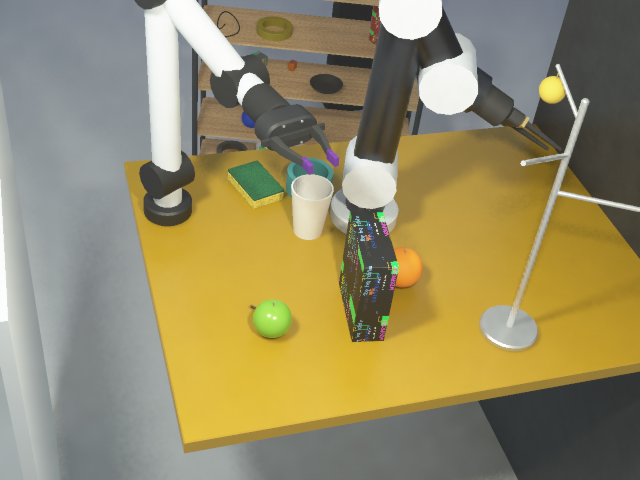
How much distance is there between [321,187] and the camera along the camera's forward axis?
1817 millimetres

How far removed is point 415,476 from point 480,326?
0.966 meters

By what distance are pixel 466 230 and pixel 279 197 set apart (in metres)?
0.392

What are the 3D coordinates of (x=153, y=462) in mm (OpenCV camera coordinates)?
(-447, 598, 2471)

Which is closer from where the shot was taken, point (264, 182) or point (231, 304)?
point (231, 304)

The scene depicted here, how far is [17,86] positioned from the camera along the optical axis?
12.233ft

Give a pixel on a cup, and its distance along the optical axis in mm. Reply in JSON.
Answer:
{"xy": [310, 210], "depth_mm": 1768}

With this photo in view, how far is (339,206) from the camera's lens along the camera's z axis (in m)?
1.863

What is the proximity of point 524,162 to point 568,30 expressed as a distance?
856 mm

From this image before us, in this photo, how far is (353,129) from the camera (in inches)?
122.29

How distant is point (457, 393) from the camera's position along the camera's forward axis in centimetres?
157.3

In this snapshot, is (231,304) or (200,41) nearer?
(200,41)

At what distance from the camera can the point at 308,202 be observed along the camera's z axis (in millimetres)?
1752

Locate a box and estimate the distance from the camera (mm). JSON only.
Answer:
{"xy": [368, 275], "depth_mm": 1529}

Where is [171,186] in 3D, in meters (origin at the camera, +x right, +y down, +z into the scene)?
(-0.284, -0.102, 1.759)

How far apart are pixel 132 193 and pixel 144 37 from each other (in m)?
2.399

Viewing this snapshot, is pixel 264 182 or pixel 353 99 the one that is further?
pixel 353 99

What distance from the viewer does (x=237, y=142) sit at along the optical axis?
3242 mm

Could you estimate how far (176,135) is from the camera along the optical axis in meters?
1.711
